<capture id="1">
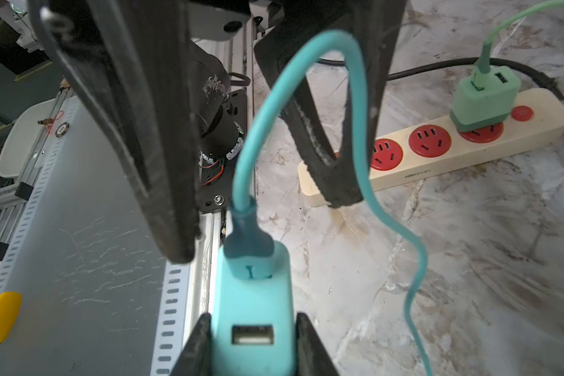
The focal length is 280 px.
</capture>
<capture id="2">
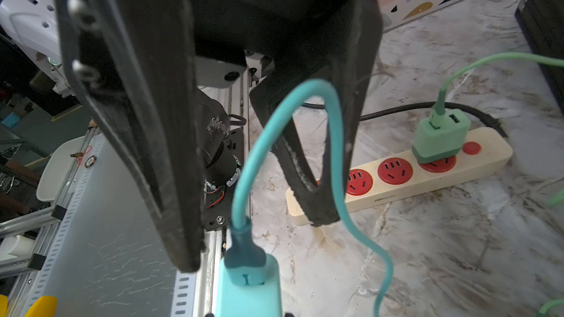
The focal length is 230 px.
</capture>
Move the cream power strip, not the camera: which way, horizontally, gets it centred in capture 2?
left
